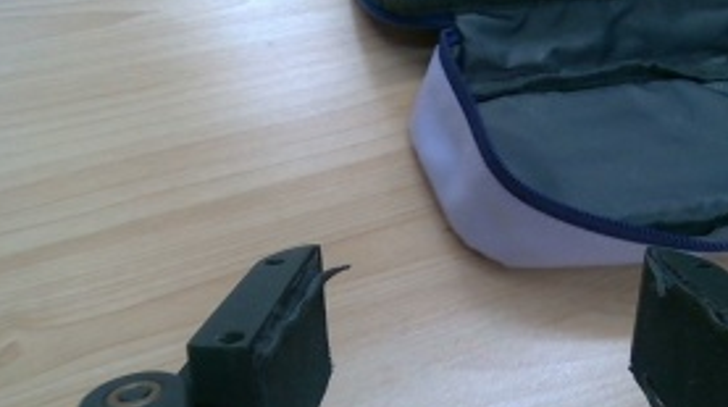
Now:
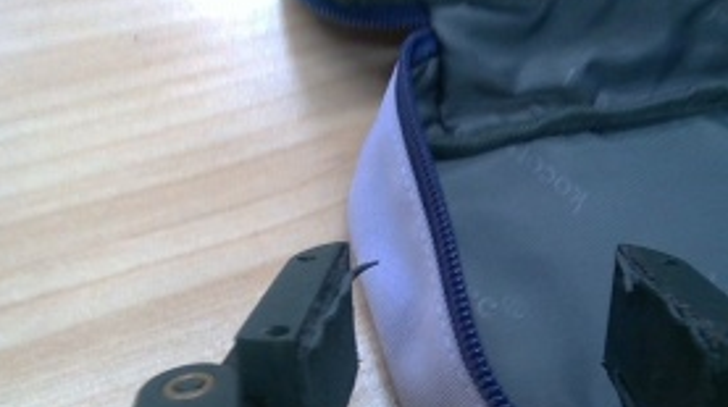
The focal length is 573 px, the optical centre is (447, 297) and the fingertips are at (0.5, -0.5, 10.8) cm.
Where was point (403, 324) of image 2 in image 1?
[449, 168]
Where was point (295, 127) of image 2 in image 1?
[370, 91]
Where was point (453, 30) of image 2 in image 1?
[468, 28]
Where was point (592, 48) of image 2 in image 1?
[554, 40]
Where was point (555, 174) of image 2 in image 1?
[536, 113]
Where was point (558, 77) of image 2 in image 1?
[533, 58]
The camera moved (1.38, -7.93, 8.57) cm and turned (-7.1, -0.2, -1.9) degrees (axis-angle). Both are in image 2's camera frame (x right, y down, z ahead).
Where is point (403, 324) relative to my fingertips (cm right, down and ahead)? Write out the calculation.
In image 1: (449, 168)
Lens distortion: small
With the camera's turn undone = (449, 168) rotated by (7.1, 0.2, 1.9) degrees = (457, 91)
Disparity in y = 91 - 324 = -233 px
Pixels from centre = 91 - 297 = -206 px
Depth = (focal length * move down - pixels from centre * move ahead) / disparity = (573 * (-7.93) - (-206) * 8.57) / (-233) = (-4543.89 - (-1765.42)) / (-233) = -2778.47 / (-233) = 11.9 cm
Right of the camera = (x - centre x) * depth / focal length = (403 - 447) * 11.9 / 573 = -0.9 cm
Down from the camera = (y - centre y) * depth / focal length = (324 - 297) * 11.9 / 573 = 0.6 cm
Offset = (right, down, depth) - fingertips = (-0.9, 0.6, 11.9) - (0.5, -0.5, 10.8) = (-1.4, 1.1, 1.1) cm
Between the fingers? maybe
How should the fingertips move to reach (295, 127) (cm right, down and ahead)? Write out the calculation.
In image 1: (370, 91)
Lens distortion: small
With the camera's turn undone = (370, 91) rotated by (7.1, 0.2, 1.9) degrees = (376, 4)
Disparity in y = 4 - 127 = -123 px
Pixels from centre = 4 - 297 = -293 px
Depth = (focal length * move down - pixels from centre * move ahead) / disparity = (573 * (-7.93) - (-293) * 8.57) / (-123) = (-4543.89 - (-2511.01)) / (-123) = -2032.88 / (-123) = 16.5 cm
Right of the camera = (x - centre x) * depth / focal length = (295 - 447) * 16.5 / 573 = -4.4 cm
Down from the camera = (y - centre y) * depth / focal length = (127 - 297) * 16.5 / 573 = -4.9 cm
Offset = (right, down, depth) - fingertips = (-4.4, -4.9, 16.5) - (0.5, -0.5, 10.8) = (-4.9, -4.4, 5.7) cm
Between the fingers? no
